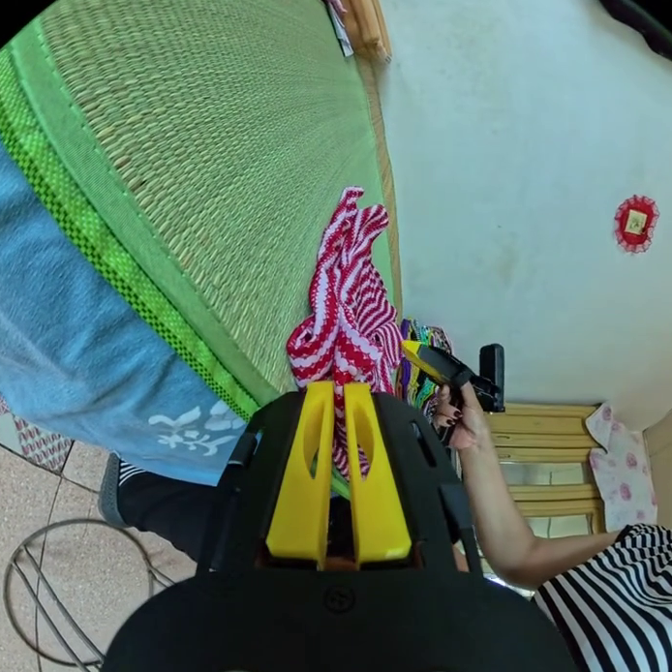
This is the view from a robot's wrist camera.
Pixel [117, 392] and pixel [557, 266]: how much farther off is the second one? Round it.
The range offset of pixel [557, 266] beyond pixel [117, 392] is 83 cm.
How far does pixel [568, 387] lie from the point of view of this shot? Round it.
The estimated depth of pixel [568, 387] from the camera is 146 cm.
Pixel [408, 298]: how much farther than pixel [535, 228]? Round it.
Measured from the camera, pixel [408, 298] sits behind pixel [535, 228] by 40 cm.
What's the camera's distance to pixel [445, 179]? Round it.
Looking through the camera, pixel [445, 179] is about 89 cm away.
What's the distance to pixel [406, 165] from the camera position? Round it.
The scene depth at pixel [406, 165] is 88 cm.
